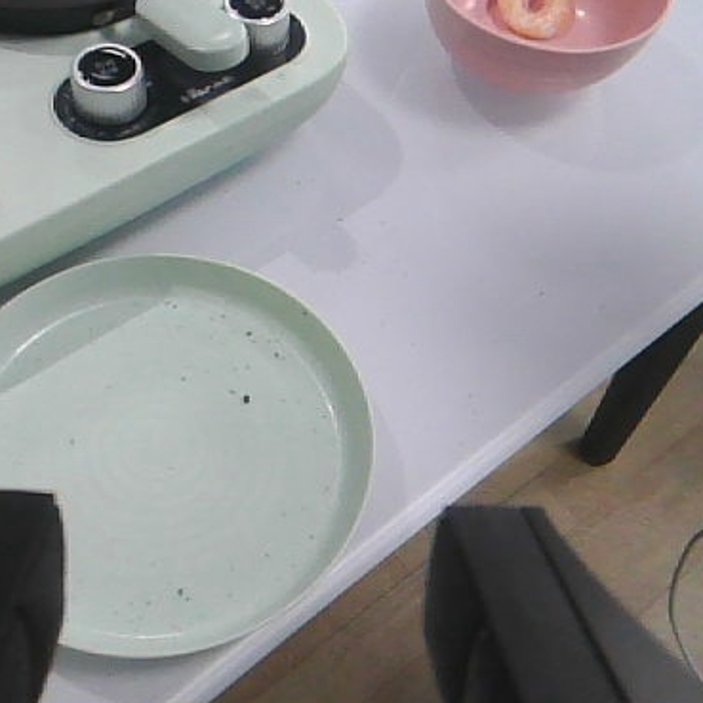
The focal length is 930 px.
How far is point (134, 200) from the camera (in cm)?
43.2
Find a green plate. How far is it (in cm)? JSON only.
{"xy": [151, 448], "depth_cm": 40.2}
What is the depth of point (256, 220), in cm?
48.0
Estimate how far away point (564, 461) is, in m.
1.269
